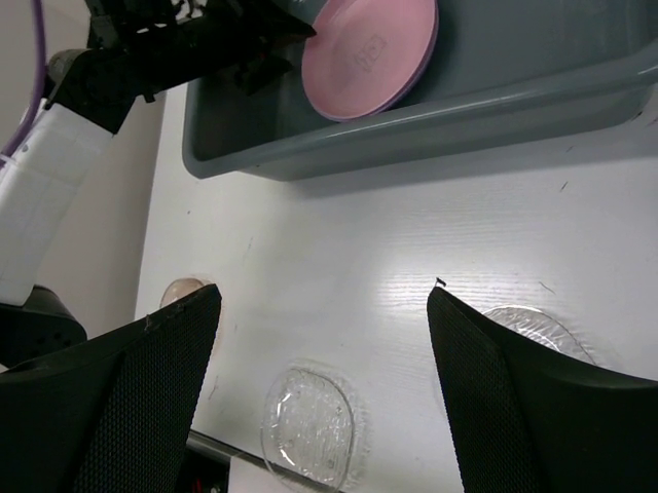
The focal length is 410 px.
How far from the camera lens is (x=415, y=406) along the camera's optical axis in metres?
0.429

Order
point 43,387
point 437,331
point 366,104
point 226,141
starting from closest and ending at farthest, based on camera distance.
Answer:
1. point 43,387
2. point 437,331
3. point 366,104
4. point 226,141

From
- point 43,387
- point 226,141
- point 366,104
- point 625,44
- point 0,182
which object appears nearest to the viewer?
point 43,387

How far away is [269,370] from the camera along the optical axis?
56.0 cm

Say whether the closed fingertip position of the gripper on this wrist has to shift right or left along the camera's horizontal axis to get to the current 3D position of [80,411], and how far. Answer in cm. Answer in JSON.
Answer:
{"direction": "left", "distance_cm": 4.0}

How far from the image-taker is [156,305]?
751 mm

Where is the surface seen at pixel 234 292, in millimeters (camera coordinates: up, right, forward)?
(-76, -160, 627)

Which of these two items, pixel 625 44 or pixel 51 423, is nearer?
pixel 51 423

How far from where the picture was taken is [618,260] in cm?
34.3

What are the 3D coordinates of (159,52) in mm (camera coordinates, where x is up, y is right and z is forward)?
(183, -171, 383)

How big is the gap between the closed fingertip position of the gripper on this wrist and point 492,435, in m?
0.077

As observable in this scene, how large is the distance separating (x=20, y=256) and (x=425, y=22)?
47.4 cm

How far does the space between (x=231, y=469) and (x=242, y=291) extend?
0.827ft

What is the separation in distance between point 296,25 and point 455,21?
0.618ft

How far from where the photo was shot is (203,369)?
13.3 cm

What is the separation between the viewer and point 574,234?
1.202 feet

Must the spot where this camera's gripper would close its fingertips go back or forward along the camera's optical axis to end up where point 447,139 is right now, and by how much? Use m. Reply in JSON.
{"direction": "forward", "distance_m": 0.243}

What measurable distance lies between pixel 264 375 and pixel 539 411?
1.769 feet

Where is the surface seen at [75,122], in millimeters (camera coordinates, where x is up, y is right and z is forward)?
(106, -229, 349)

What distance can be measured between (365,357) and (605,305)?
250 mm

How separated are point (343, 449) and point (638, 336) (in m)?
0.324

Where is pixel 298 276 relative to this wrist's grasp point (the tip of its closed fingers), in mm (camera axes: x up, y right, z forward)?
(-26, -48, 404)

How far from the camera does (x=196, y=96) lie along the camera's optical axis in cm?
51.6

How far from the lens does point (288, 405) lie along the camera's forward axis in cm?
52.9

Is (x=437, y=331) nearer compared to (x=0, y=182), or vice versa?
(x=437, y=331)

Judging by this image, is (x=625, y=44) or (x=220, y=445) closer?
(x=625, y=44)

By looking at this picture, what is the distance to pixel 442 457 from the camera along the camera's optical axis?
40.3 cm
